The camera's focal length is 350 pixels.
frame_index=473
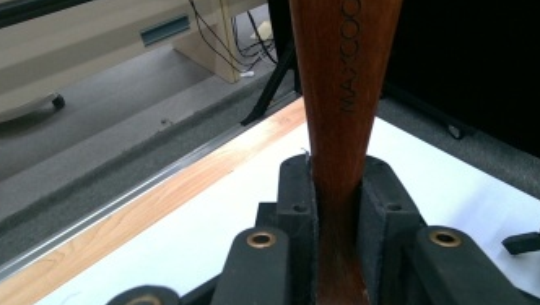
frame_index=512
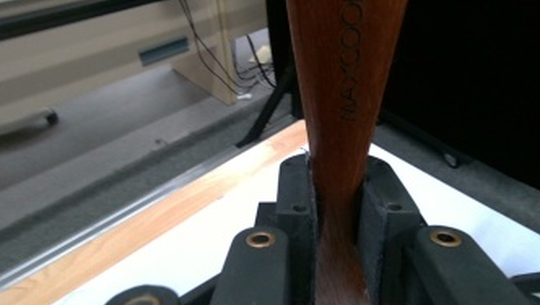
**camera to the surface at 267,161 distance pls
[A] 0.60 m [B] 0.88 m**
A

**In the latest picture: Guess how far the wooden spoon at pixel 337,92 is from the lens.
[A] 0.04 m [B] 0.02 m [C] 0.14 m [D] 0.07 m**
D

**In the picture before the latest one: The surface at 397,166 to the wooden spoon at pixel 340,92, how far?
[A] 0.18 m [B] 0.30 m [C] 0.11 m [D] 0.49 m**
D

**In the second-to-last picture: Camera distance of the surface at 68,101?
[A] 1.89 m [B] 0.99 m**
A

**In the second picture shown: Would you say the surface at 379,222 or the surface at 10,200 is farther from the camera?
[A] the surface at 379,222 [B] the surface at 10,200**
B

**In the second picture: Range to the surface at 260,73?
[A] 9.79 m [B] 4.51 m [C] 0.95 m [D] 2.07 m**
D

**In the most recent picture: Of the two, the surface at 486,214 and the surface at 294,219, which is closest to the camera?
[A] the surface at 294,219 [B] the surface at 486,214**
A

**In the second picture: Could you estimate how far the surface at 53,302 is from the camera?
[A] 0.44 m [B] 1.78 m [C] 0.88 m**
A

